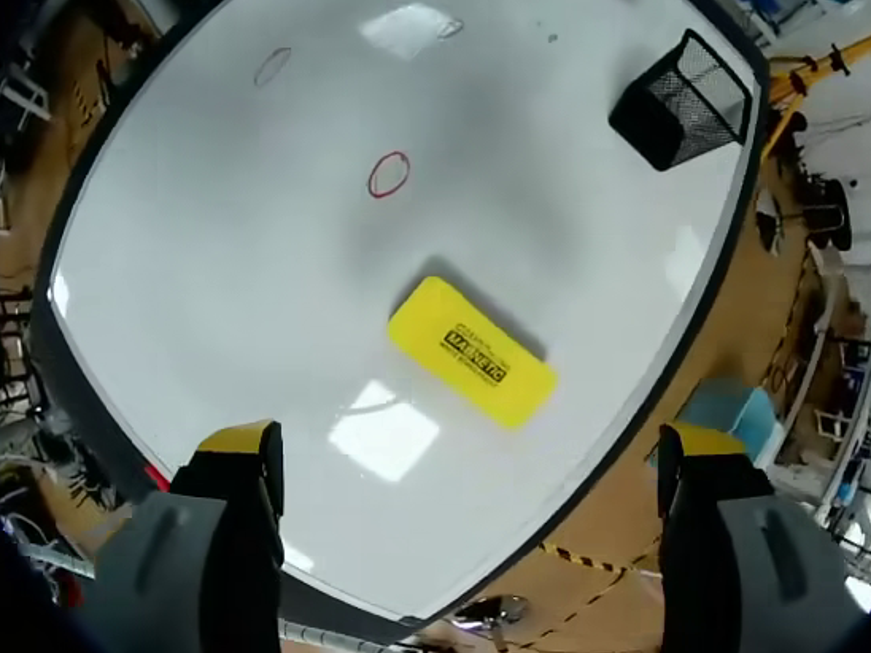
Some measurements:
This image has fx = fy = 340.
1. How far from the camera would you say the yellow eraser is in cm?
19.8 cm
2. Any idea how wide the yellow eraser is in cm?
4.6 cm
